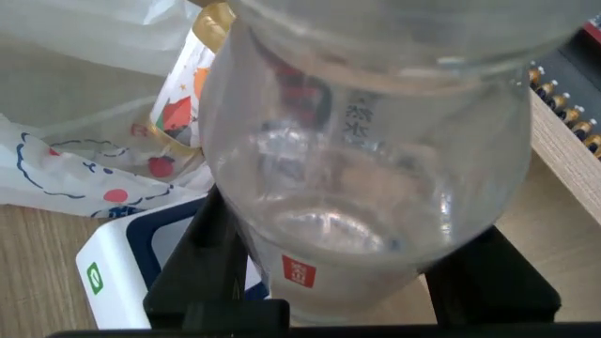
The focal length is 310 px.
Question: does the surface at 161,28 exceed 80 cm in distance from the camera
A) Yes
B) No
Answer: B) No

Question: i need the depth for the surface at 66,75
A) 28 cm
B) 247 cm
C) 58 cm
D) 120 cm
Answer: A) 28 cm

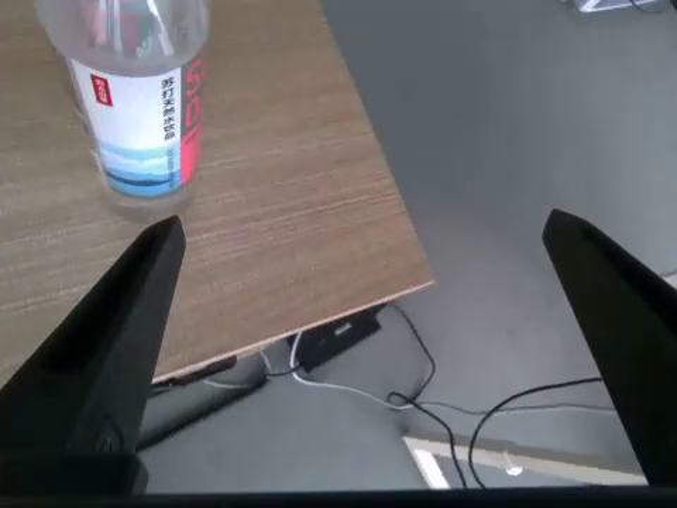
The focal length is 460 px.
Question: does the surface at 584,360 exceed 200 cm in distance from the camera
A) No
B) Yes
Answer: A) No

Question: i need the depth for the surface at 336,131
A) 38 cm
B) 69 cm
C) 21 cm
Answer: A) 38 cm

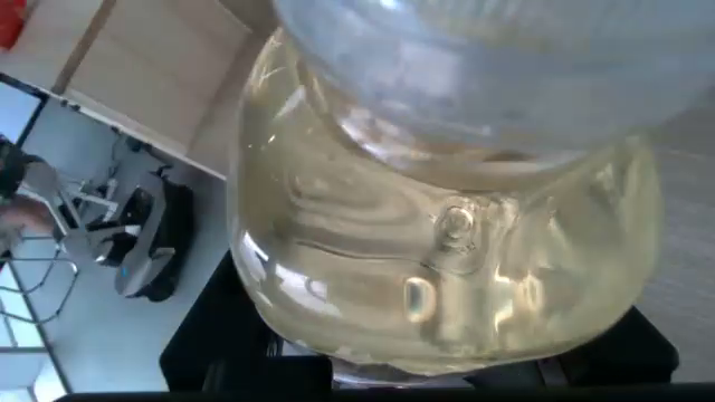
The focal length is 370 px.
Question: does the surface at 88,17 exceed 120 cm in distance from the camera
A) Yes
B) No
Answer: B) No

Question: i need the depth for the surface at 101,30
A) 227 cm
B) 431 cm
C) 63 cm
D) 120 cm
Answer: C) 63 cm

